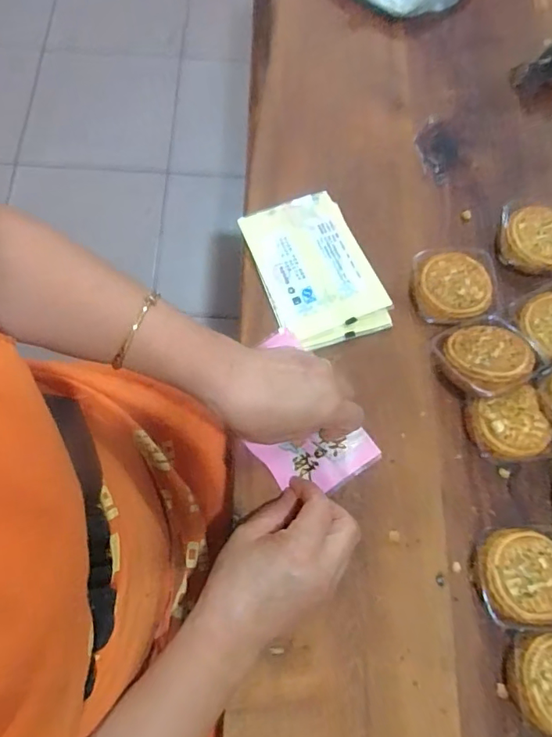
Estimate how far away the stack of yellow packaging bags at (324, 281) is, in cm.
49.6
